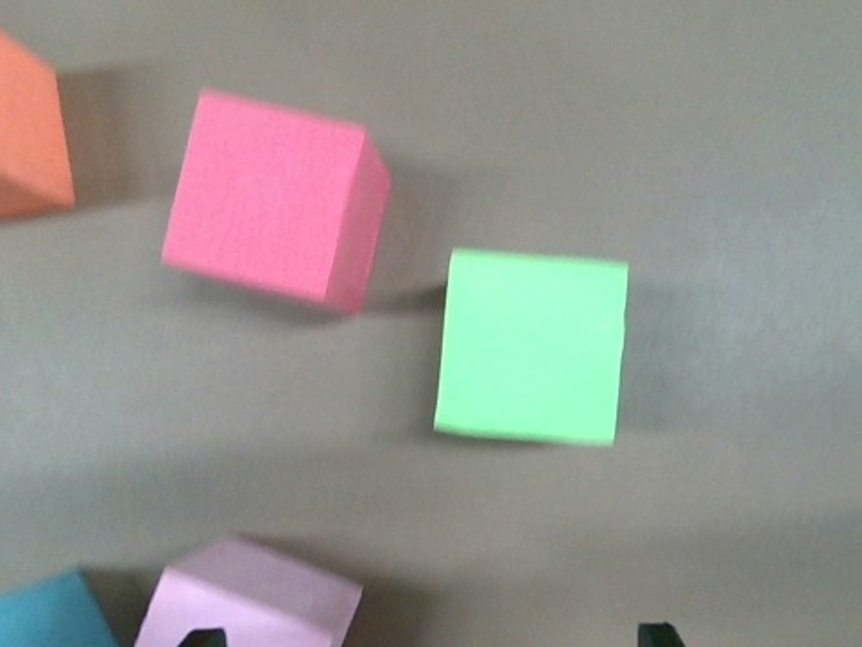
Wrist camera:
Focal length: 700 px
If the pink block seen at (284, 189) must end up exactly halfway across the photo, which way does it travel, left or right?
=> right
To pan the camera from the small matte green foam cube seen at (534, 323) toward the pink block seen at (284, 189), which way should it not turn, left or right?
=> right
